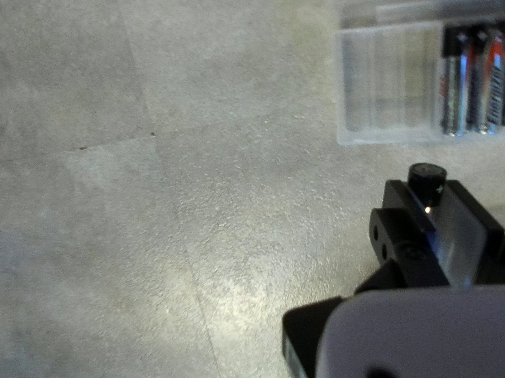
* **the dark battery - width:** 0.5 inches
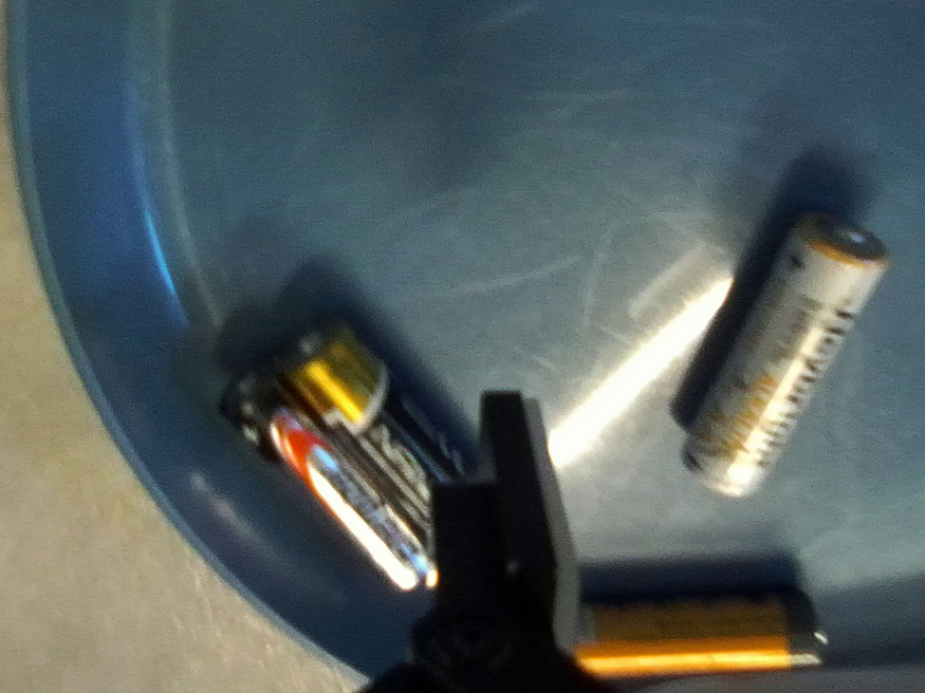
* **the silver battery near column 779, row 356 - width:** 0.6 inches
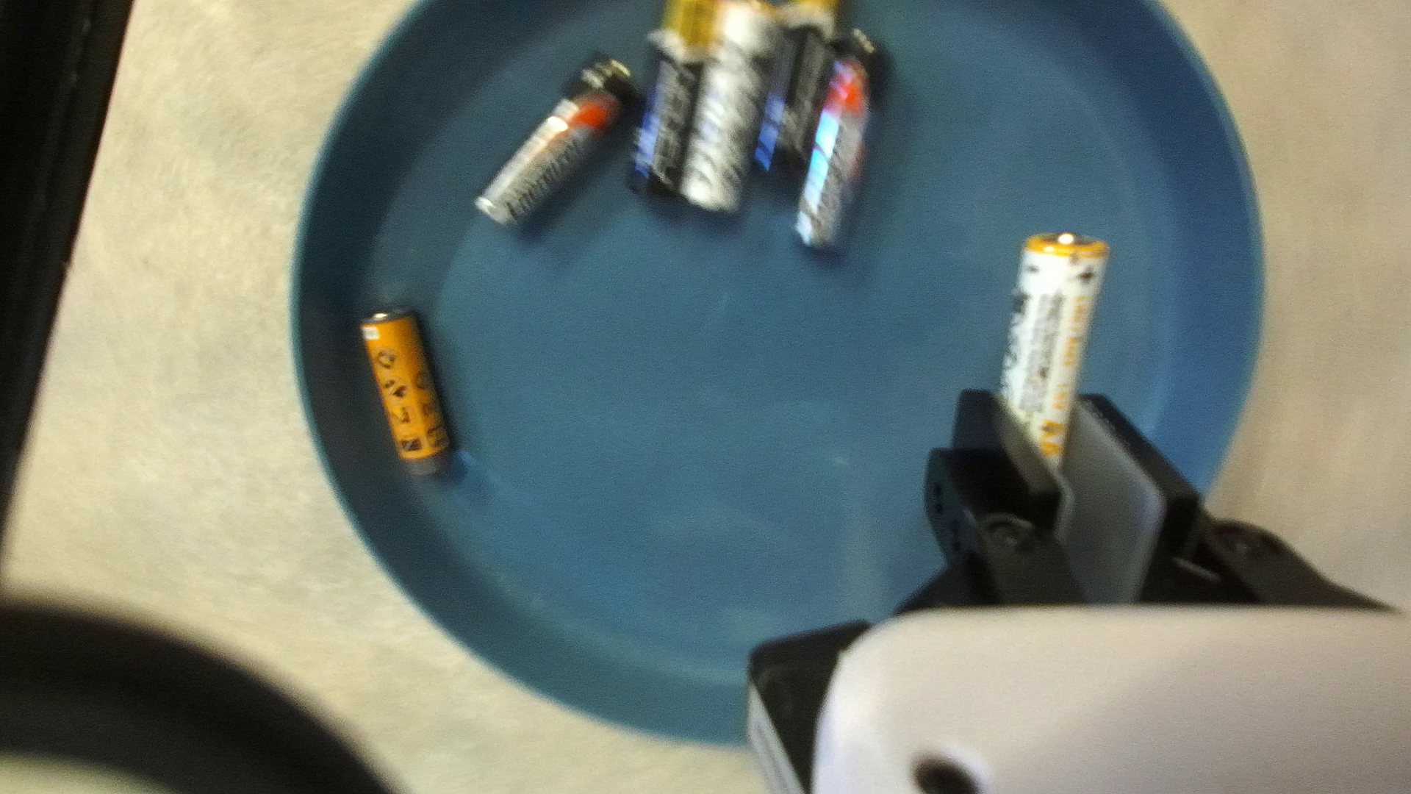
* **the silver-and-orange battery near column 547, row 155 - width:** 0.6 inches
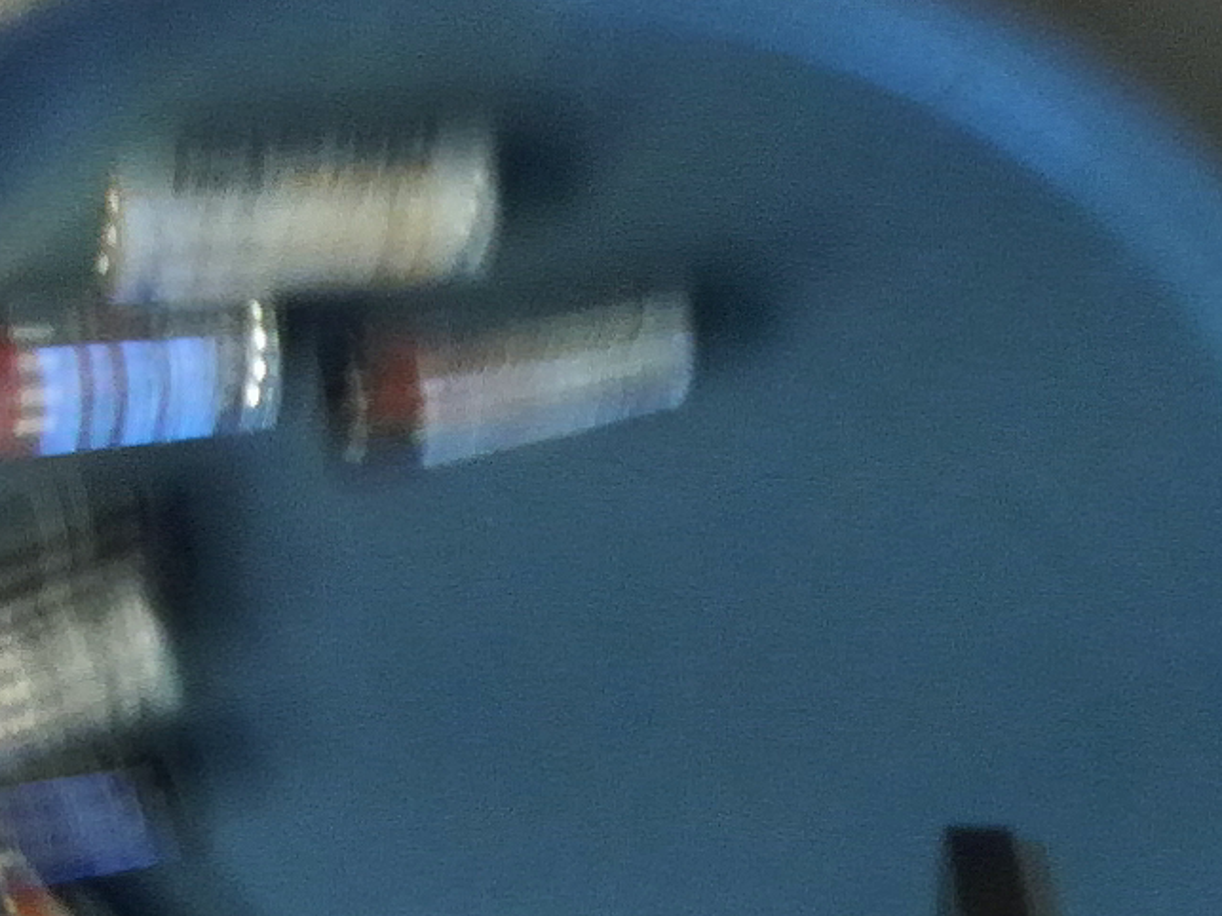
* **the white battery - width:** 0.7 inches
